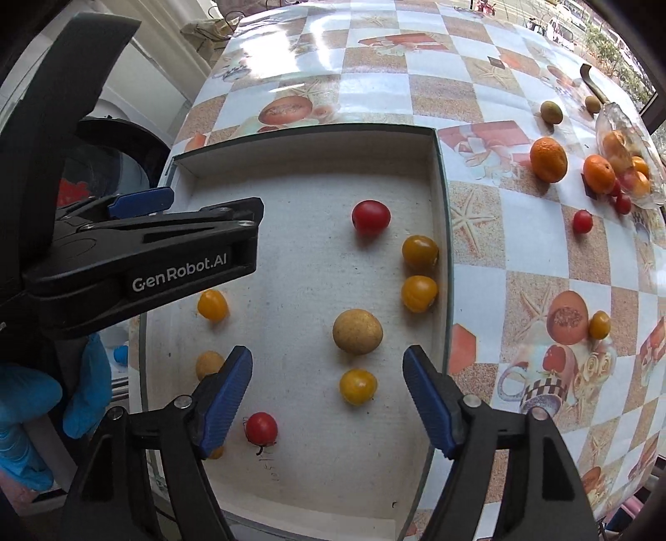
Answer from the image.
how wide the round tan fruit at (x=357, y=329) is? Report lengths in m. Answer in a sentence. From the image, the width of the round tan fruit at (x=357, y=329) is estimated at 0.028 meters.
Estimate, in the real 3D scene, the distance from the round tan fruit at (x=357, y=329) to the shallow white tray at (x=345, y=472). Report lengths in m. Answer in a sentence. The distance of the round tan fruit at (x=357, y=329) from the shallow white tray at (x=345, y=472) is about 0.111 meters.
